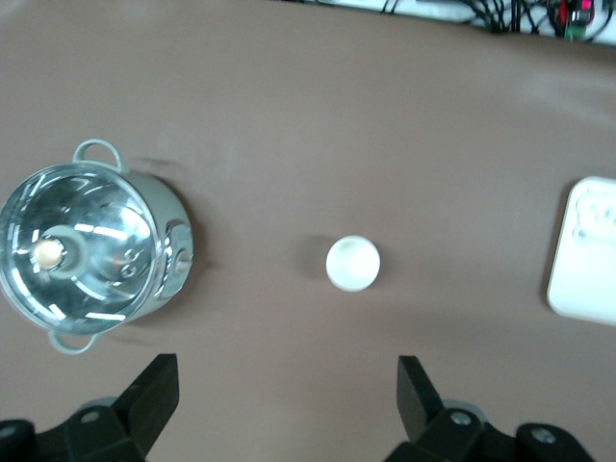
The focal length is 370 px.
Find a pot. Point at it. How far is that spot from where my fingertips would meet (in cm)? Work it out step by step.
Where the fingertips would meet: pixel (287, 376), depth ≈ 16.4 cm
Pot: pixel (97, 236), depth ≈ 59.2 cm
Forward = object depth - fingertip depth = 59.2 - 16.4 = 42.8 cm
Right of the fingertips ≈ -33.1 cm
Down from the fingertips ≈ -6.0 cm
Total distance = √(forward² + right² + down²) = √(42.8² + (-33.1)² + (-6.0)²) = 54.4 cm
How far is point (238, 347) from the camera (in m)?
0.64
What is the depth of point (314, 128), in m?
0.62
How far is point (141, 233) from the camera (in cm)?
59.5
